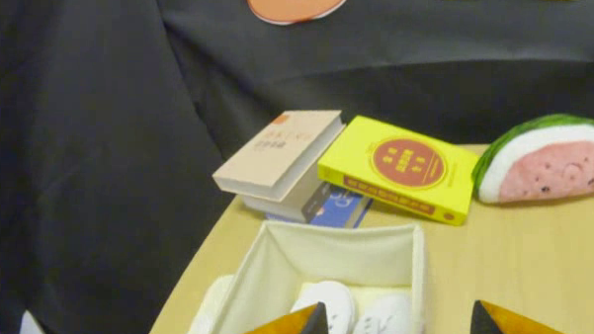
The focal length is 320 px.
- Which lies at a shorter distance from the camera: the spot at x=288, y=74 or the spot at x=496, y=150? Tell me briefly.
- The spot at x=496, y=150 is nearer.
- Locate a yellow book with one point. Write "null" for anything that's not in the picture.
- x=402, y=167
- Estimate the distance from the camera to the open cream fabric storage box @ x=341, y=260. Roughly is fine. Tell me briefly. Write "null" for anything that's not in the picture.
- 37 cm from the camera.
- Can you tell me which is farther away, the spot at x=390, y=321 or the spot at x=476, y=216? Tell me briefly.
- Looks like the spot at x=476, y=216.
